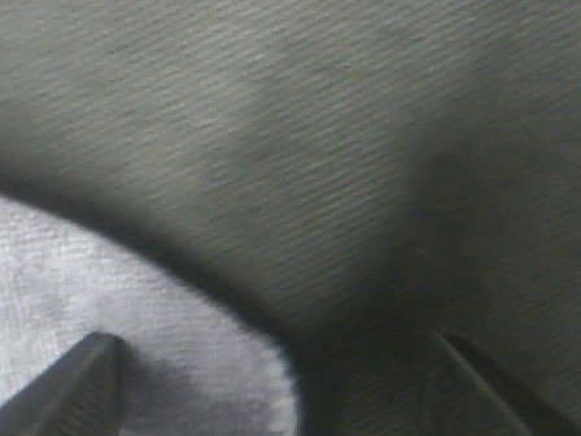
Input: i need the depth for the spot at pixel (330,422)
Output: Maybe 12.7cm.
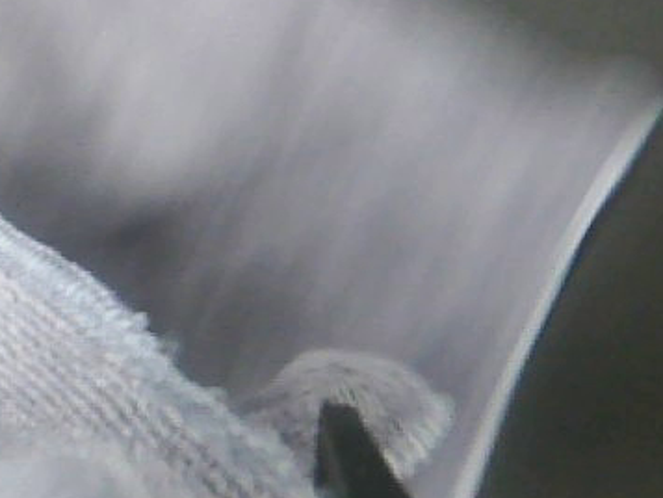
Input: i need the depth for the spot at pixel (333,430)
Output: Maybe 11.0cm.
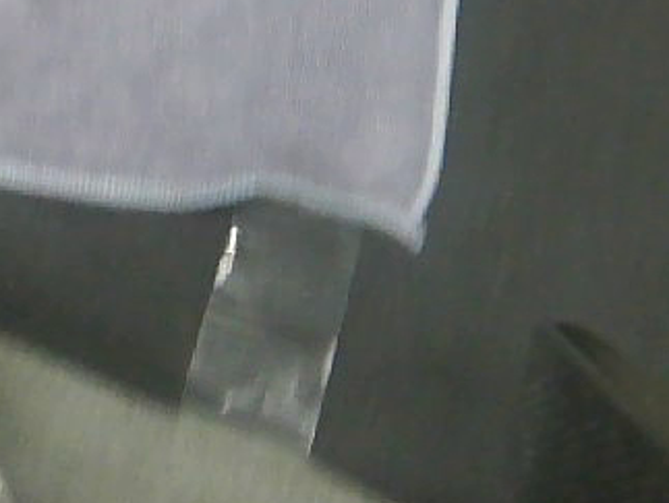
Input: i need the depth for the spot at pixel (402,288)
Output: Maybe 33.9cm.
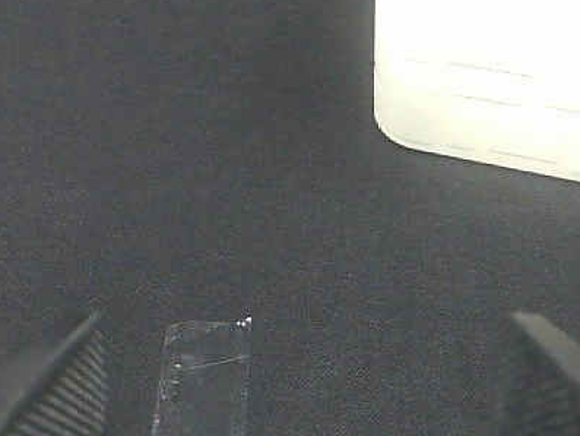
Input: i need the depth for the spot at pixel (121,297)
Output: Maybe 38.4cm.
